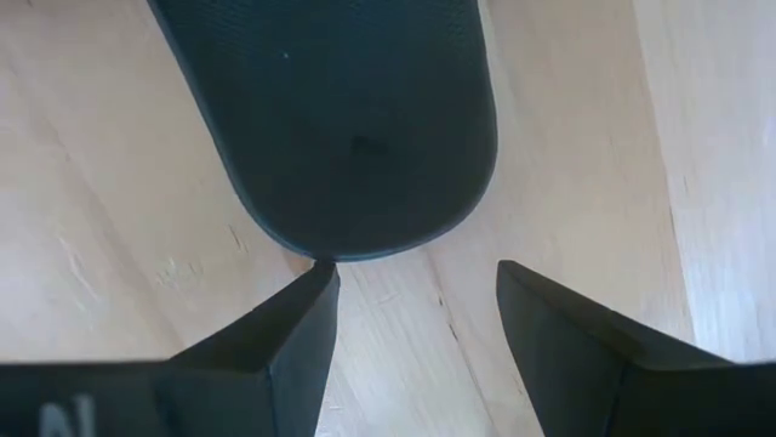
Quick one: fingertip distance to the black slide at (334, 115)? Roughly is fine. Tell me briefly. My estimate: 59 mm.
